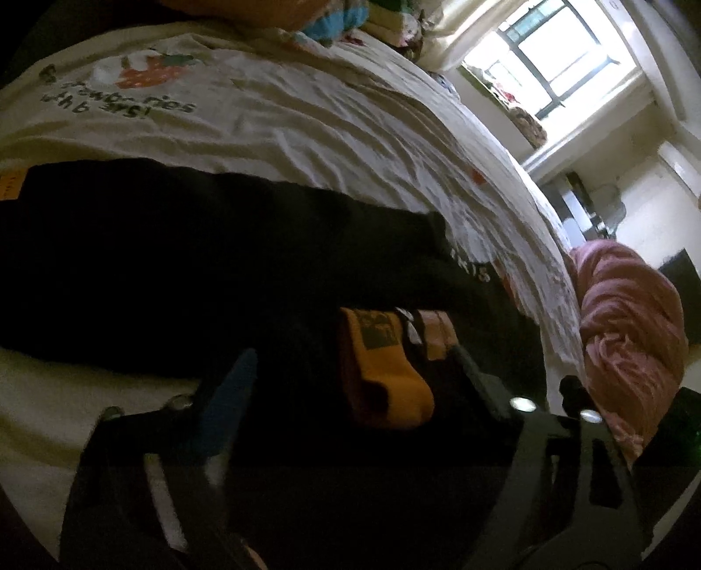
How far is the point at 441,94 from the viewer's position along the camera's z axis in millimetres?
982

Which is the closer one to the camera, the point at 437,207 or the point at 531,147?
the point at 437,207

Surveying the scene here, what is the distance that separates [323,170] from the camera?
0.816 feet

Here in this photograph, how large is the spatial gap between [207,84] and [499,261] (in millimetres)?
483

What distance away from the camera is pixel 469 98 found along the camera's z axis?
6.574ft

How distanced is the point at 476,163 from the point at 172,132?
0.703m

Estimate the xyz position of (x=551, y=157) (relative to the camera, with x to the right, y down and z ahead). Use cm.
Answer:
(207.0, -125.8, 199.9)

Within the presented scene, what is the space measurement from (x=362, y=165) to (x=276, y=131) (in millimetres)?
105

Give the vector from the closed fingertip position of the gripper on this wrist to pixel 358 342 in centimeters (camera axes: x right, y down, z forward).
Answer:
(0.5, 0.5, 3.6)

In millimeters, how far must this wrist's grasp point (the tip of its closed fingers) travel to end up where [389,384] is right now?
44

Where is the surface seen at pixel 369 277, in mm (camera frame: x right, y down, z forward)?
(14, -2, 209)

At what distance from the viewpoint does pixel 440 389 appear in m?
0.193

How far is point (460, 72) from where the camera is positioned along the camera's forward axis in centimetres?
181.5

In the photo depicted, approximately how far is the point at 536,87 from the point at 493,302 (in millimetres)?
3609

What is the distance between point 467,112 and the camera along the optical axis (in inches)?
45.18

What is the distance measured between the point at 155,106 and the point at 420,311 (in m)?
0.312

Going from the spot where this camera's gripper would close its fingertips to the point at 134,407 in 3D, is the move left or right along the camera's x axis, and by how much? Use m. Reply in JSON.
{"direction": "left", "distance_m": 0.104}

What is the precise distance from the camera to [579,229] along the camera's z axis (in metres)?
1.853

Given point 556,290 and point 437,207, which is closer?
point 437,207

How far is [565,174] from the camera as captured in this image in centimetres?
216.4

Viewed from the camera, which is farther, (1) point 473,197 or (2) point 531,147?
(2) point 531,147

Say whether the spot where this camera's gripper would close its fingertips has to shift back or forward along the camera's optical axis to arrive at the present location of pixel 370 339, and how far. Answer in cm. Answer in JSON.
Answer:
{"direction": "forward", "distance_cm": 4.4}

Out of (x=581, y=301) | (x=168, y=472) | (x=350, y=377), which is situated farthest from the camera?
(x=581, y=301)

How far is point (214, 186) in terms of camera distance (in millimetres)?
165

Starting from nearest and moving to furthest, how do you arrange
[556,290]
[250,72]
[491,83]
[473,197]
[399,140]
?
[250,72] → [399,140] → [473,197] → [556,290] → [491,83]

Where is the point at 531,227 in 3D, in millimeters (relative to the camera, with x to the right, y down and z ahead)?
(517, -148, 636)

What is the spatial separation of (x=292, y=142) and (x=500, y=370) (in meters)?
0.331
